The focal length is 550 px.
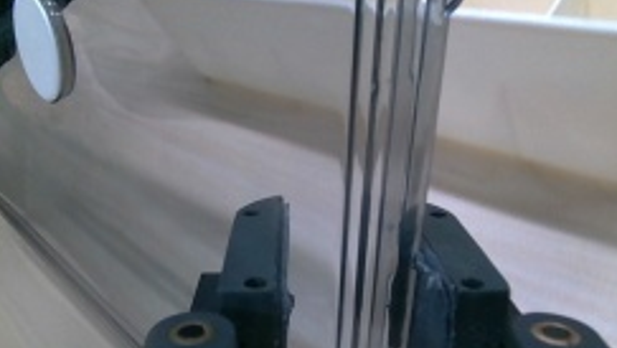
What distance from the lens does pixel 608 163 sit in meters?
0.189

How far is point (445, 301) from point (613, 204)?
0.148 m

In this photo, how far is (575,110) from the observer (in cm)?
17.6

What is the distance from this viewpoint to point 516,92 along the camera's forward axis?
0.608ft

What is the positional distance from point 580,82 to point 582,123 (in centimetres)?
1.9

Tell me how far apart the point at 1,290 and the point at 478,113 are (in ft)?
0.918

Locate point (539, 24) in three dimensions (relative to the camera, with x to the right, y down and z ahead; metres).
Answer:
(0.062, -0.040, 0.154)

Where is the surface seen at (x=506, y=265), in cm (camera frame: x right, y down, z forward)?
(7.0, 3.3, 19.7)

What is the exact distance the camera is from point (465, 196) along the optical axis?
22.1cm

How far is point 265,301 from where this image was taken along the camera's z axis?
74 millimetres

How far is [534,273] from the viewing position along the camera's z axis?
192 millimetres

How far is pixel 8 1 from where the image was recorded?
0.244 m

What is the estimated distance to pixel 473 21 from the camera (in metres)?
0.167

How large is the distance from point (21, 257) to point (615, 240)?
12.18 inches

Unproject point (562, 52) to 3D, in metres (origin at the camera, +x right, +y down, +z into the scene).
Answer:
(0.071, -0.034, 0.158)

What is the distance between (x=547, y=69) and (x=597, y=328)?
0.082 metres

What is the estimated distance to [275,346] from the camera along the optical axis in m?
0.075
